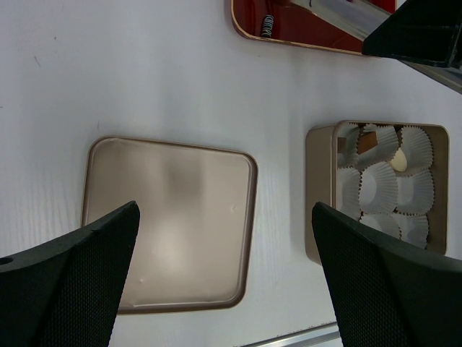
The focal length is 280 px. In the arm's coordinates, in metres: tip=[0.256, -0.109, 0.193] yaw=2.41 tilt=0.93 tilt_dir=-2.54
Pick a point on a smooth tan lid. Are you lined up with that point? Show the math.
Smooth tan lid: at (170, 217)
Where the gripper would land if lowered vertically: (178, 193)
Offset right in the image ≈ -0.009 m
Offset up in the image ≈ -0.026 m
Image right, in the arm's axes = (cos(yaw), sin(yaw)) = (cos(2.41), sin(2.41)) = (-0.744, 0.668)
Image up, in the arm's axes = (-sin(yaw), cos(yaw)) = (-0.668, -0.744)
Move = offset right * image right + offset up * image up = -0.009 * (-0.744, 0.668) + (-0.026) * (-0.668, -0.744) = (0.024, 0.013) m
Target = tip + move = (0.256, -0.109) + (0.024, 0.013) = (0.280, -0.096) m
Length of the move = sqrt(0.024^2 + 0.013^2) = 0.027 m
Lined up (within 0.02 m)? 0.027 >= 0.02, so no
